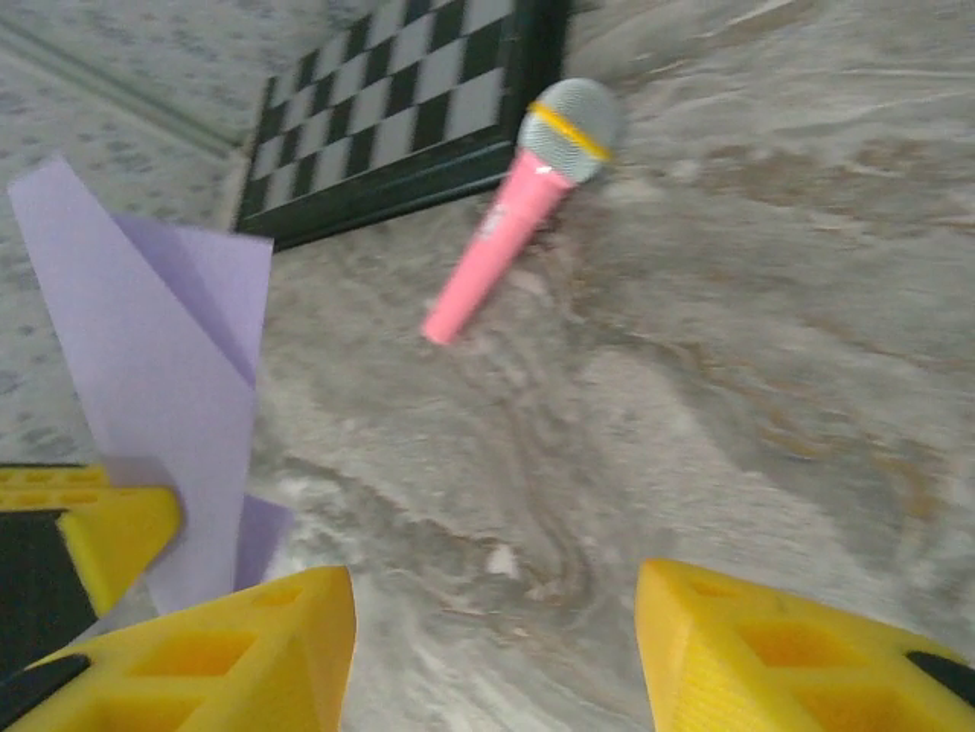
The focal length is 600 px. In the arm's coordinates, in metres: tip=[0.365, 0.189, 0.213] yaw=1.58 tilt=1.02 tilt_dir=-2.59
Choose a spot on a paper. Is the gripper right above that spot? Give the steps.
Paper: pixel (154, 304)
Spot straight below the gripper: (816, 592)
Gap right in the image: about -0.130 m
Gap up in the image: about 0.090 m
Image right, in the arm's axes = (cos(yaw), sin(yaw)) = (cos(1.58), sin(1.58)) = (-0.009, 1.000)
Image up, in the arm's axes = (-sin(yaw), cos(yaw)) = (-1.000, -0.009)
Move = gap right * image right + gap up * image up = -0.130 * (-0.009, 1.000) + 0.090 * (-1.000, -0.009) = (-0.089, -0.131) m
Target = tip + move = (0.365, 0.189) + (-0.089, -0.131) = (0.276, 0.058) m
Distance to move = sqrt((-0.089)^2 + (-0.131)^2) = 0.158 m
Lined up (within 0.02 m)? 0.158 >= 0.02, so no
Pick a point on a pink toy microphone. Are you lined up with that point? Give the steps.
Pink toy microphone: pixel (570, 128)
Spot straight below the gripper: (816, 592)
Gap right in the image: about -0.061 m
Gap up in the image: about 0.233 m
Image right, in the arm's axes = (cos(yaw), sin(yaw)) = (cos(1.58), sin(1.58)) = (-0.009, 1.000)
Image up, in the arm's axes = (-sin(yaw), cos(yaw)) = (-1.000, -0.009)
Move = gap right * image right + gap up * image up = -0.061 * (-0.009, 1.000) + 0.233 * (-1.000, -0.009) = (-0.232, -0.063) m
Target = tip + move = (0.365, 0.189) + (-0.232, -0.063) = (0.133, 0.126) m
Distance to move = sqrt((-0.232)^2 + (-0.063)^2) = 0.240 m
Lined up (within 0.02 m)? 0.240 >= 0.02, so no
